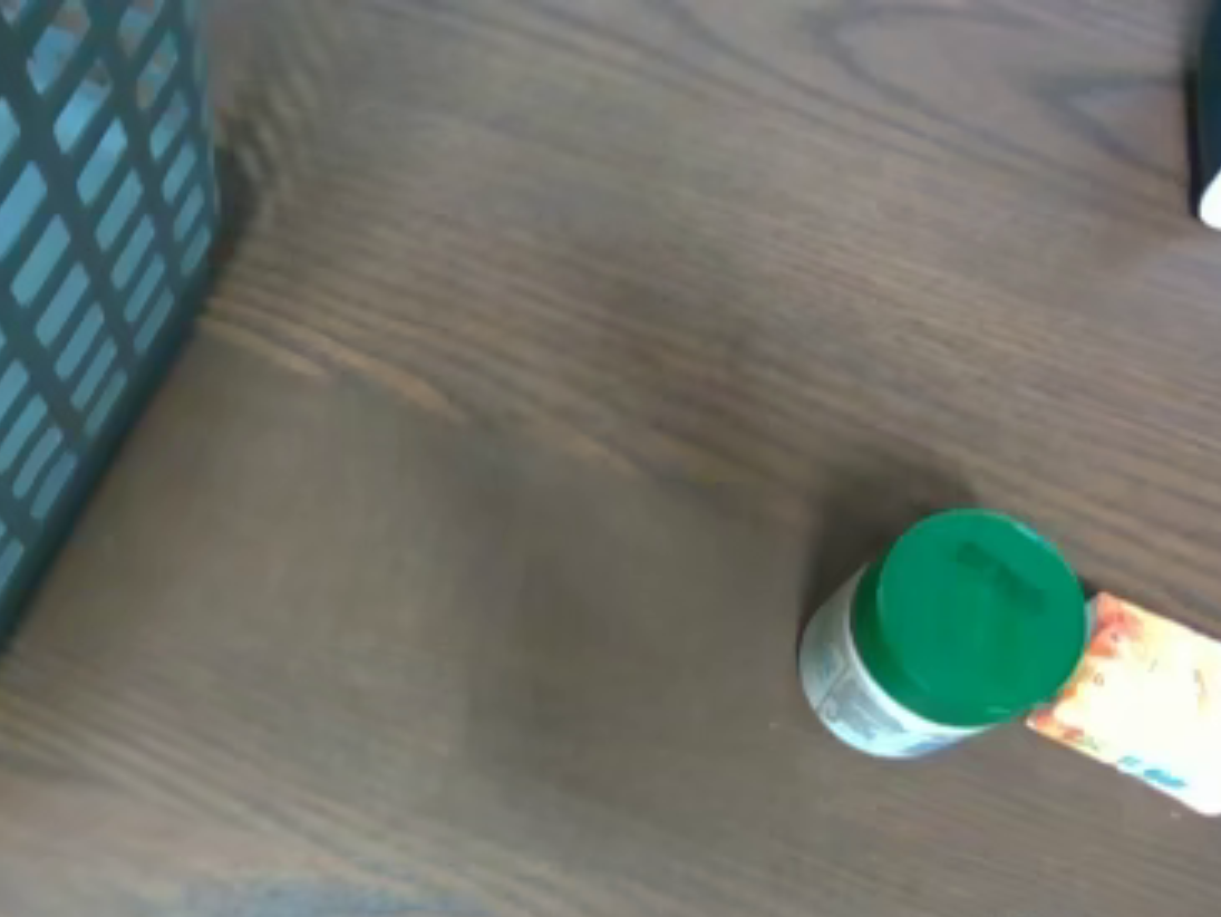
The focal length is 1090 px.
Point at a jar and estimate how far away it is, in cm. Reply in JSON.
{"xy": [941, 640], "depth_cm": 33.1}
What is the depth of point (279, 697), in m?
0.407
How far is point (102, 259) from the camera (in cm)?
33.5
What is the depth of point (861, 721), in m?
0.374
